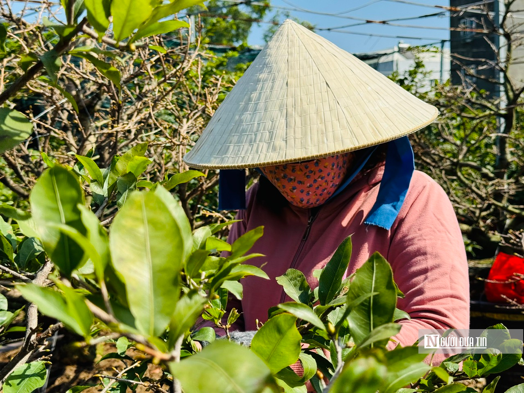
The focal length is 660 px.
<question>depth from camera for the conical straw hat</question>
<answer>1.051 metres.</answer>
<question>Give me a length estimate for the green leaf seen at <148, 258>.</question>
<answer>0.128 metres.</answer>
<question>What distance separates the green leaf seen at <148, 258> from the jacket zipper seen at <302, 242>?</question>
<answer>0.641 metres.</answer>
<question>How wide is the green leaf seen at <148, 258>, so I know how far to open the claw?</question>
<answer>0.063 metres.</answer>
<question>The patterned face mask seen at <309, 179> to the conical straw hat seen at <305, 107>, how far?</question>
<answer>0.127 metres.</answer>
